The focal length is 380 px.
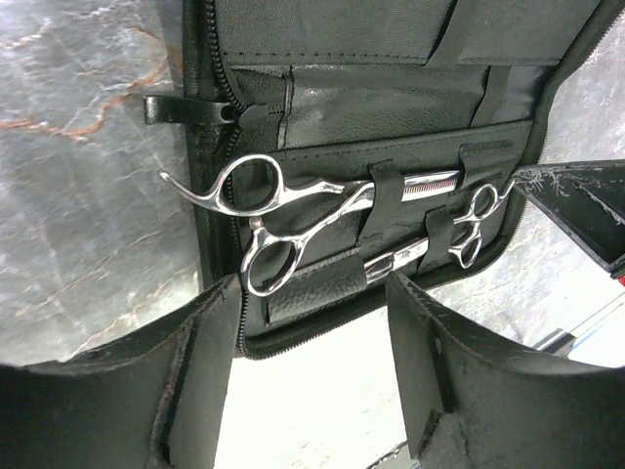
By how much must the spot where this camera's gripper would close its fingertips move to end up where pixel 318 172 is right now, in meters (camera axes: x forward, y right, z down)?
(0.007, 0.002, -0.045)

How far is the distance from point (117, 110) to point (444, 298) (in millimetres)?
239

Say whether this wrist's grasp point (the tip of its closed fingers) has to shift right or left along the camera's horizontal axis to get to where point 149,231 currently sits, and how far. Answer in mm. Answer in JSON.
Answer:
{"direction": "left", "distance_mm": 58}

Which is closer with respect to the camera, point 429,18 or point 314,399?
point 429,18

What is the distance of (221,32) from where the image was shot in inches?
4.28

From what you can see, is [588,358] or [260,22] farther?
[588,358]

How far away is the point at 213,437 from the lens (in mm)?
115

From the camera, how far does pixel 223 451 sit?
207 millimetres

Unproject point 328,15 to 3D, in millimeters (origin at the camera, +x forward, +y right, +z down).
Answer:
(125, 3, -73)

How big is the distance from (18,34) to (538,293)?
43.3 centimetres

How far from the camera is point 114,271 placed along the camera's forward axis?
0.134m

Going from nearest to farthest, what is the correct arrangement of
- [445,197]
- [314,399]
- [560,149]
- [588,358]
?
1. [445,197]
2. [314,399]
3. [560,149]
4. [588,358]

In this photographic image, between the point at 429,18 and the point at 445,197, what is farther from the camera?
the point at 445,197

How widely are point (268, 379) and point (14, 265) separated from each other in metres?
0.129

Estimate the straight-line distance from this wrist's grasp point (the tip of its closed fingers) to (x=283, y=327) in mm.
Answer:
42

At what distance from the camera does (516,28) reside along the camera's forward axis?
17.8 centimetres

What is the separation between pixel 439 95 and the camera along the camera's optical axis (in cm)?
18.0

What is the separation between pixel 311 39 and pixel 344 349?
17.1 cm

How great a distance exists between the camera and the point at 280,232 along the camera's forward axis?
15.3 centimetres

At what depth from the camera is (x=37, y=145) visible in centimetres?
10.7

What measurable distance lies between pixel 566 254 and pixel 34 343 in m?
0.438

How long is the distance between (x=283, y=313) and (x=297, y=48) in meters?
0.107

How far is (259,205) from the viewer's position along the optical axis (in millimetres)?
140

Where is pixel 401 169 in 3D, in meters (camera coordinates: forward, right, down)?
(0.184, 0.040, -0.032)

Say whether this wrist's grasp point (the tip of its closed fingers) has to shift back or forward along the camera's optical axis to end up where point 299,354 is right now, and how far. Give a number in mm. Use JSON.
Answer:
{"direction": "forward", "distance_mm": 60}

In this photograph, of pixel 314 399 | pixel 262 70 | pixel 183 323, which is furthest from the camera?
pixel 314 399

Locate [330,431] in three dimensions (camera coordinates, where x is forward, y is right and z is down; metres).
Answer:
(0.262, 0.008, 0.134)
